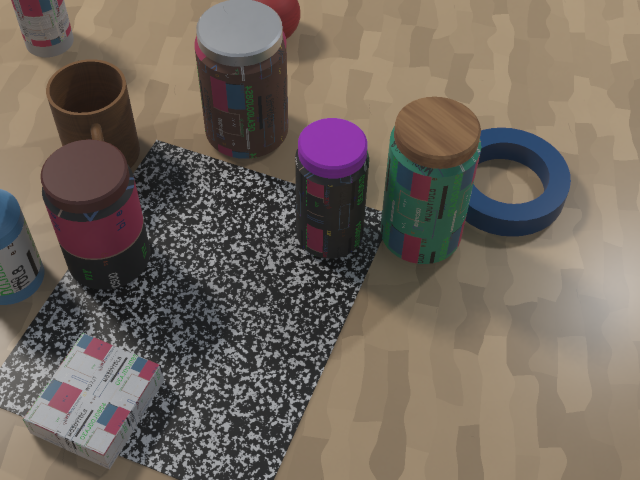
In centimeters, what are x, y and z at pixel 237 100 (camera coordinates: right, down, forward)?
(-7.5, -12.7, 85.0)

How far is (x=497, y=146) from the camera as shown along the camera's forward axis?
0.910m

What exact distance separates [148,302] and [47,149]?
0.707 ft

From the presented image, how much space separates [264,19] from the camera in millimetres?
838

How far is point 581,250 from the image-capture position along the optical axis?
860 mm

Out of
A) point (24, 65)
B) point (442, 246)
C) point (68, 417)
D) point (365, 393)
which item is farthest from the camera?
point (24, 65)

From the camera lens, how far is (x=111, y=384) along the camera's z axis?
74.2cm

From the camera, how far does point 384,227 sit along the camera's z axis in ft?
2.752

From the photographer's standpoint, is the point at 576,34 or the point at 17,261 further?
the point at 576,34

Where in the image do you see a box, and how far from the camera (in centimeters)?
[95,400], 73.3 centimeters

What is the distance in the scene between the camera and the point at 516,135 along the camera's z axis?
911mm

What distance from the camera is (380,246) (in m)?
0.860

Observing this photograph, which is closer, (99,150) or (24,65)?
(99,150)

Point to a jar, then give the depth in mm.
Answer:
(429,179), 746 mm

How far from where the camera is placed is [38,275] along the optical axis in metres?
0.822

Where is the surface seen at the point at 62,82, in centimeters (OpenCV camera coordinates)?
(-24.1, -14.7, 87.4)

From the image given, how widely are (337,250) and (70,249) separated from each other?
230 mm

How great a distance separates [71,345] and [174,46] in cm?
37.7

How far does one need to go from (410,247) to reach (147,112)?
1.049ft
